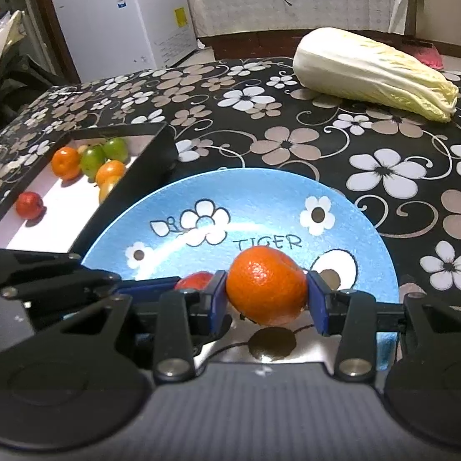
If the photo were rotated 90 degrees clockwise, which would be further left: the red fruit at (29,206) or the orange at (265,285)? the orange
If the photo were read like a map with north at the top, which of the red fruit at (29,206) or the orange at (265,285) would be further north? the red fruit
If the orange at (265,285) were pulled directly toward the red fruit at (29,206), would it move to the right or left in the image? left
